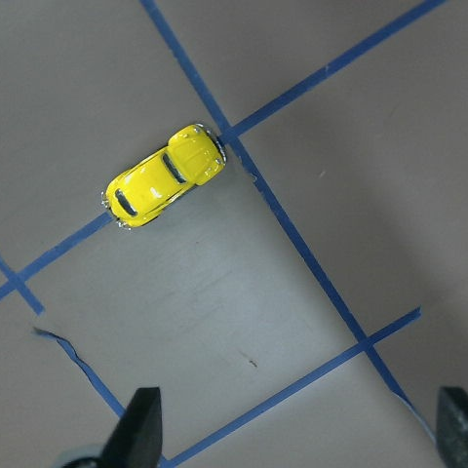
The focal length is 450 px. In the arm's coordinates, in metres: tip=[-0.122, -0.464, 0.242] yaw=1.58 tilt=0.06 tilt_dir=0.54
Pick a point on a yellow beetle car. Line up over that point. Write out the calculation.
Yellow beetle car: pixel (137, 195)
Spot straight below the gripper: (268, 253)
Gap right in the picture ≈ -0.102 m
Gap up in the picture ≈ 0.059 m
Picture right, in the arm's axes = (cos(yaw), sin(yaw)) = (cos(1.58), sin(1.58)) = (-0.009, 1.000)
Picture up, in the arm's axes = (-sin(yaw), cos(yaw)) = (-1.000, -0.009)
Move = gap right * picture right + gap up * picture up = -0.102 * (-0.009, 1.000) + 0.059 * (-1.000, -0.009) = (-0.058, -0.103) m
Goal = tip + move = (-0.122, -0.464) + (-0.058, -0.103) = (-0.180, -0.567) m
Distance to move = sqrt((-0.058)^2 + (-0.103)^2) = 0.118 m
Lined up before the move (within 0.02 m)? 0.118 >= 0.02, so no
